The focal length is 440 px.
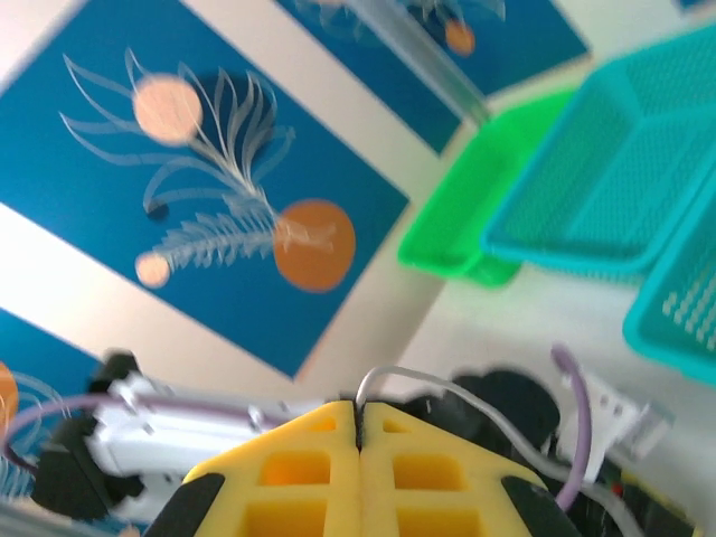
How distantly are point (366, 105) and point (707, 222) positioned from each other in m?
0.589

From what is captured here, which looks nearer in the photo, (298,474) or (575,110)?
(298,474)

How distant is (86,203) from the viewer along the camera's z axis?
0.654 m

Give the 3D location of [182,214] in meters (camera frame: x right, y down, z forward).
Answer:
(-0.279, -0.088, 0.707)

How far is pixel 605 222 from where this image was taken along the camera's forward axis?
0.596m

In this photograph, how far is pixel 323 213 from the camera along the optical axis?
0.799 m

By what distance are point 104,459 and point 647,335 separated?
1.425 ft

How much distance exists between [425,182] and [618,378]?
52.6 centimetres

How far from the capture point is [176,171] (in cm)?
70.0

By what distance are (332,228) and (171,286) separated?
0.292 metres

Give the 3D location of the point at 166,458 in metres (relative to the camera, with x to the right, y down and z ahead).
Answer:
(-0.138, 0.138, 0.317)

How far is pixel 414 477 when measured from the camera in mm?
73

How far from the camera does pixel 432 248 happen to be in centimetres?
86.1

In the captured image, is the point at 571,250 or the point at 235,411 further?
the point at 571,250

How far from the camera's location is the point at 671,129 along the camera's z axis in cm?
60.1

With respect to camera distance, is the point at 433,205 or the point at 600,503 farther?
the point at 433,205

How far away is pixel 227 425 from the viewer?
320 mm
